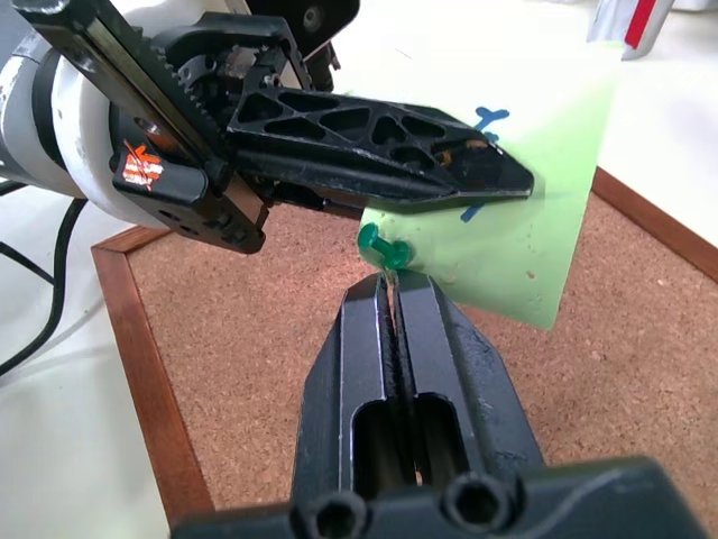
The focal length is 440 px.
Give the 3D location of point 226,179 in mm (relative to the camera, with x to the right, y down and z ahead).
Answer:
(-34, -23, 114)

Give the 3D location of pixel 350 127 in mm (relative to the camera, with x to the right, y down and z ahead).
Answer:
(-1, -36, 114)

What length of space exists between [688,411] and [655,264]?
8.0 cm

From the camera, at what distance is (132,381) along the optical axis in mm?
205

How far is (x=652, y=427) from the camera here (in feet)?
0.604

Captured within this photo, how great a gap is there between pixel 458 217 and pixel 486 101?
3.3 cm

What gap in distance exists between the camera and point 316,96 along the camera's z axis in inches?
4.43

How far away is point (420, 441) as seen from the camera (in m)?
0.063

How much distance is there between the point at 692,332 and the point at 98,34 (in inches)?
10.04

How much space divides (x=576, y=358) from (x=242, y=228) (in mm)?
165

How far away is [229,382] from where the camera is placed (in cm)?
21.0

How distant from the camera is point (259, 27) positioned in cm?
12.0

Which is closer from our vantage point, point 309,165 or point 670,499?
point 670,499

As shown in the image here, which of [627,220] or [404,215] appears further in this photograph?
[627,220]

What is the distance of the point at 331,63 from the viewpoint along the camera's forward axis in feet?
0.591

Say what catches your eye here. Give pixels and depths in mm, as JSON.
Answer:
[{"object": "green-headed pushpin", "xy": [380, 246], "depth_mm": 113}]

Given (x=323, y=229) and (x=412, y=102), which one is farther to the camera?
(x=323, y=229)

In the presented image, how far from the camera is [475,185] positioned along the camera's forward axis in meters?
0.109
